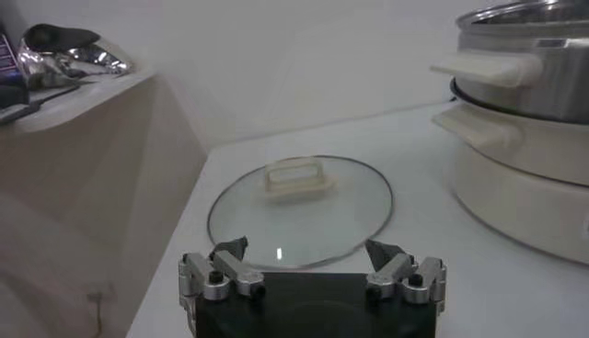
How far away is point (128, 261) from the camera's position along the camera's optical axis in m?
0.890

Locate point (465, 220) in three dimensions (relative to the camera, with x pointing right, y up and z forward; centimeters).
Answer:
(21.1, -6.3, 37.6)

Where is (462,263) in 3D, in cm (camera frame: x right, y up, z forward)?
(17.9, -10.0, 32.3)

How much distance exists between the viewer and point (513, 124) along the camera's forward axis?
271 millimetres

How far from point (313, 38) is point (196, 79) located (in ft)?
0.878

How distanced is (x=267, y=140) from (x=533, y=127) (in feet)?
1.702

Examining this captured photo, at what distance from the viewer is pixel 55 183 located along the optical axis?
2.477 ft

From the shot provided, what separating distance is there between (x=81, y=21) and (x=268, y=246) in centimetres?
59.1

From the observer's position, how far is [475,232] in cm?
35.5

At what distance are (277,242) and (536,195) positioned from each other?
286 millimetres

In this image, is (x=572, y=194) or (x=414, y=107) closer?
(x=572, y=194)

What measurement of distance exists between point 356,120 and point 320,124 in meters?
0.084

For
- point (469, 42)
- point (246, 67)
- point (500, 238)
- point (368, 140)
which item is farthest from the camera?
point (246, 67)

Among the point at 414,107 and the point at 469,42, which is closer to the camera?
the point at 469,42

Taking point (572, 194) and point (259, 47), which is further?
point (259, 47)

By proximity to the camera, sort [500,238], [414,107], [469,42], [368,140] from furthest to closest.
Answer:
[414,107] → [368,140] → [500,238] → [469,42]

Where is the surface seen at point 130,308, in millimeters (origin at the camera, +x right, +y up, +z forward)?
(-545, -453, 987)

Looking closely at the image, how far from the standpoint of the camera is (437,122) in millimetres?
331

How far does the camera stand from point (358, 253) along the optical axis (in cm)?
36.0

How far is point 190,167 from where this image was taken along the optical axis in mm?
760

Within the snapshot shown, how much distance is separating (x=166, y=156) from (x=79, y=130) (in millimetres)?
198

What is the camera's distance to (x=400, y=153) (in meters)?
0.544

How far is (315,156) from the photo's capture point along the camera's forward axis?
0.584 metres
